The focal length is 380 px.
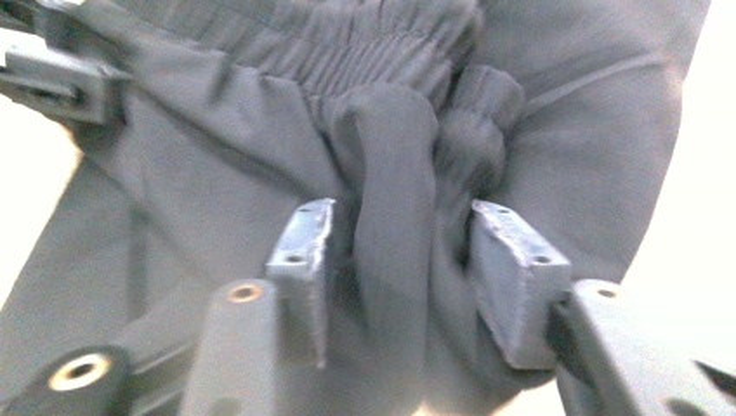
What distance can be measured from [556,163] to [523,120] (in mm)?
26

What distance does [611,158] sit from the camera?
12.0 centimetres

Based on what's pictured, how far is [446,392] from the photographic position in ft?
0.307

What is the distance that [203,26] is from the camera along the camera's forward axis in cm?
15.0

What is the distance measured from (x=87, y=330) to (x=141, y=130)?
0.270ft

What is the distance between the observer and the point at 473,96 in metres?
0.131

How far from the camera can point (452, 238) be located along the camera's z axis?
0.111 m

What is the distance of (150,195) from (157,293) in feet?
0.129

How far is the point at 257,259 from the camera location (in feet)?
0.417

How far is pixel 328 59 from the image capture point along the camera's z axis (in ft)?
0.453

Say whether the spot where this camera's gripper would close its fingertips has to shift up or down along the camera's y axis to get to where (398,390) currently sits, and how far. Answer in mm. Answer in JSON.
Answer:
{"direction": "down", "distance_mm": 39}

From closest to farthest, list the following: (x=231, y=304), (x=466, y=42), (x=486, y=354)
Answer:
1. (x=231, y=304)
2. (x=486, y=354)
3. (x=466, y=42)

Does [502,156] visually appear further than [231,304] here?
Yes

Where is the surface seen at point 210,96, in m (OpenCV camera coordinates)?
(-0.058, -0.041, 0.139)

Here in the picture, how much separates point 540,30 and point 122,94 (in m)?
0.164

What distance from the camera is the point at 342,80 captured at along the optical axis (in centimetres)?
13.0

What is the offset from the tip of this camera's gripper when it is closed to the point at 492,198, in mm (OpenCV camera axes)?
(36, -10, 22)

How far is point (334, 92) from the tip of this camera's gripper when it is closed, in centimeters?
5.4

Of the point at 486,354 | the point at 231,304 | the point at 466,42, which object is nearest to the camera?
the point at 231,304

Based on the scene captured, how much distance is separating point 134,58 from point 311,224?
0.364 feet

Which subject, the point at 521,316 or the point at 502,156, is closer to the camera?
the point at 521,316

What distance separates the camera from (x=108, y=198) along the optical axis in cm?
16.6

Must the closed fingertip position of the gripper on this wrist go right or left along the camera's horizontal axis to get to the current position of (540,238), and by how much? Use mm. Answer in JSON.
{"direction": "right", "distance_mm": 29}

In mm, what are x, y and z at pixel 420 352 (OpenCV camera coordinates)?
(13, 36, 93)

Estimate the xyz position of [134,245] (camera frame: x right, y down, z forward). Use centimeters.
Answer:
(-10.0, 1.6, 16.1)

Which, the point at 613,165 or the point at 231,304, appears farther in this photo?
the point at 613,165

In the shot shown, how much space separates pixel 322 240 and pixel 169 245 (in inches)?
3.76
